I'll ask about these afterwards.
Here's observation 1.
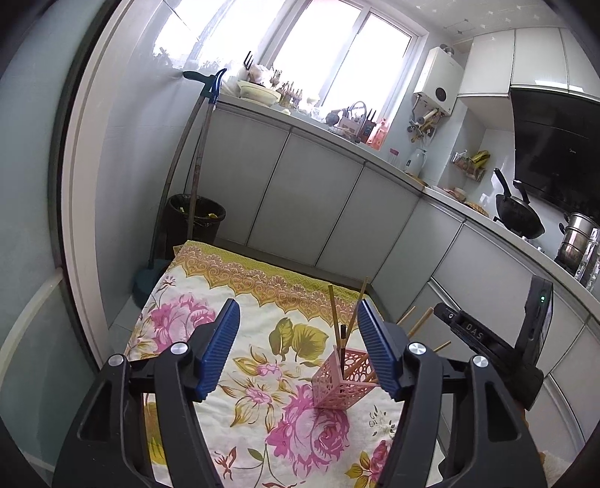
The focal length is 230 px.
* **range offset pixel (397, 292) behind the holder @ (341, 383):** 0.879 meters
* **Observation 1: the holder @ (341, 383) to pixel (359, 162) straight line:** 1.026 meters
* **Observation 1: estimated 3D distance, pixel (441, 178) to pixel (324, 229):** 0.988 meters
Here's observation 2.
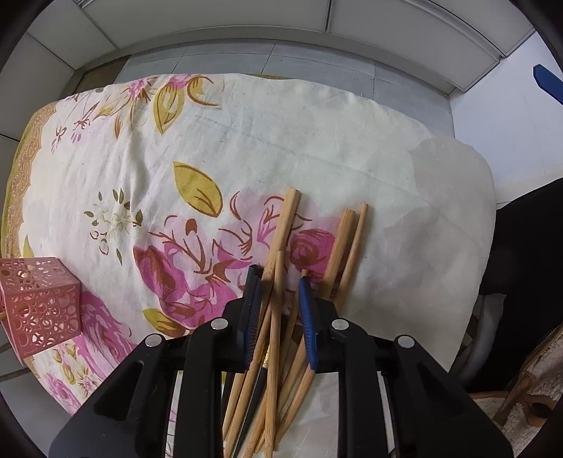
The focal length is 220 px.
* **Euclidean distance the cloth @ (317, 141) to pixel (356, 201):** 0.046 meters
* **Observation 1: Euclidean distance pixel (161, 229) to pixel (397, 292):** 1.202 meters
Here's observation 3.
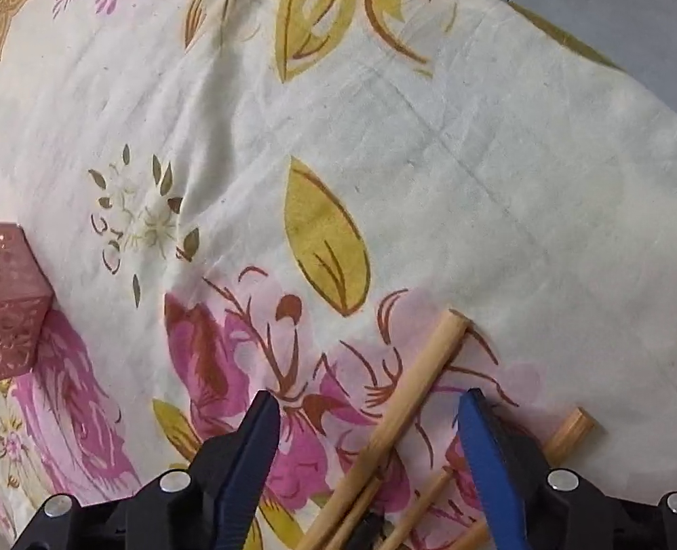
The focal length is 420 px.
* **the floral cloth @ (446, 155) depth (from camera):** 0.116 meters
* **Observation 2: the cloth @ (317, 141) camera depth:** 0.132 meters
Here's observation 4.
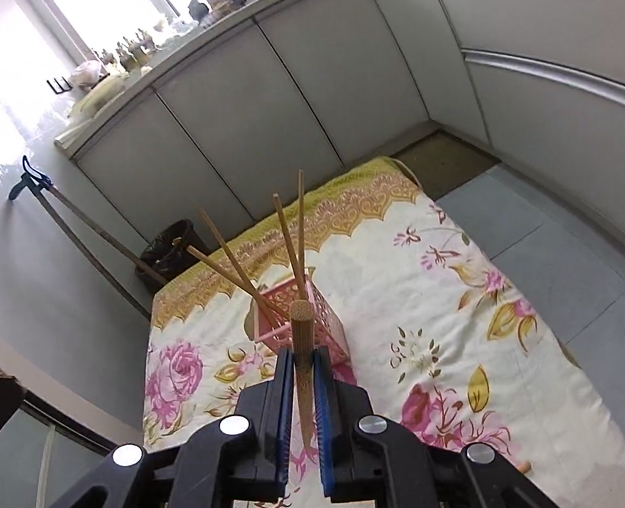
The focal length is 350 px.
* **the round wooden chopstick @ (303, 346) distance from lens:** 0.114 meters
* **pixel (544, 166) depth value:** 0.722 meters
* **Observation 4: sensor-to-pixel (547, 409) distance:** 0.241 meters
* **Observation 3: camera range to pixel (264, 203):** 0.138 meters
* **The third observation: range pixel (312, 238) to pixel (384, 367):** 0.046 meters
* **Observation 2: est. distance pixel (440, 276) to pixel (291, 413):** 0.154 meters
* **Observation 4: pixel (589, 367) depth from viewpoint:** 0.470 meters
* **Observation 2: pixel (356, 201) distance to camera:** 0.129 meters
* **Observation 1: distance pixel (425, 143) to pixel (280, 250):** 1.439 meters
